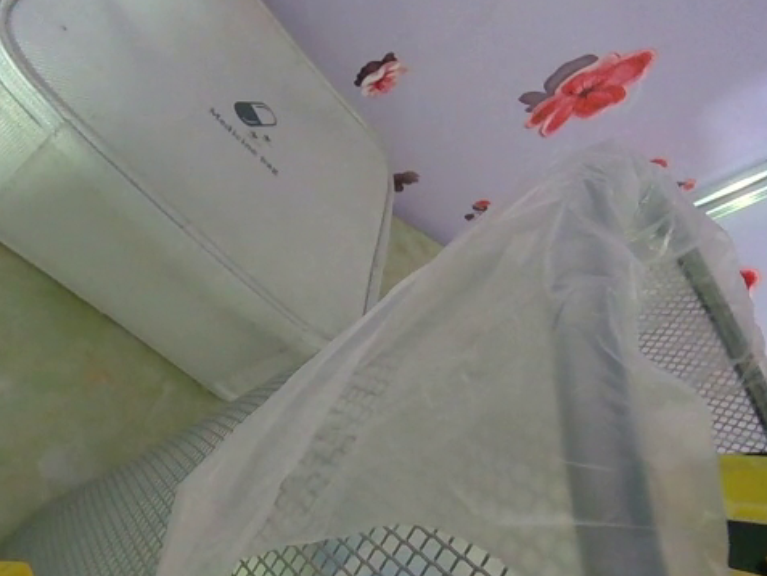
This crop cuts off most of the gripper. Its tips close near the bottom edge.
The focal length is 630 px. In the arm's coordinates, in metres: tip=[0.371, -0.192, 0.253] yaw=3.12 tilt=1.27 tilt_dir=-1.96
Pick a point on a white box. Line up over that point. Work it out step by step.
White box: pixel (132, 126)
Where the gripper would land: (348, 555)
Error right in the image: about 0.000 m
Error up in the image: about 0.230 m
Image right, in the arm's axes = (cos(yaw), sin(yaw)) = (cos(3.12), sin(3.12)) = (-1.000, 0.022)
Image up, in the arm's axes = (-sin(yaw), cos(yaw)) = (-0.022, -1.000)
Move = error right * image right + error up * image up = 0.000 * (-1.000, 0.022) + 0.230 * (-0.022, -1.000) = (-0.005, -0.230) m
Goal = tip + move = (0.371, -0.192) + (-0.005, -0.230) = (0.366, -0.422) m
Distance to move = sqrt((-0.005)^2 + (-0.230)^2) = 0.230 m
Lined up before moving (within 0.02 m)? 0.230 >= 0.02, so no
